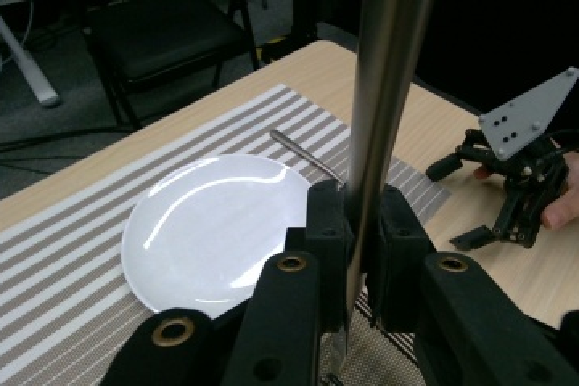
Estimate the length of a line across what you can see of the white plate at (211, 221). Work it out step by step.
Real span ≈ 19.1 cm
Edges: (150, 306), (263, 158)
Span in the image = √((263 − 150)² + (306 − 158)²) = 186 px
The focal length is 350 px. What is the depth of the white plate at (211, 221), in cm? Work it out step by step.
Distance = focal length × real span / span in the image = 350 × 19.1 / 186 = 35.9 cm
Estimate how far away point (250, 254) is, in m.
0.344
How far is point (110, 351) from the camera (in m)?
0.290
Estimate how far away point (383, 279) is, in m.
0.081
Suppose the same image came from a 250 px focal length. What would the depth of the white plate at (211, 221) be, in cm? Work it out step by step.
Distance = focal length × real span / span in the image = 250 × 19.1 / 186 = 25.7 cm
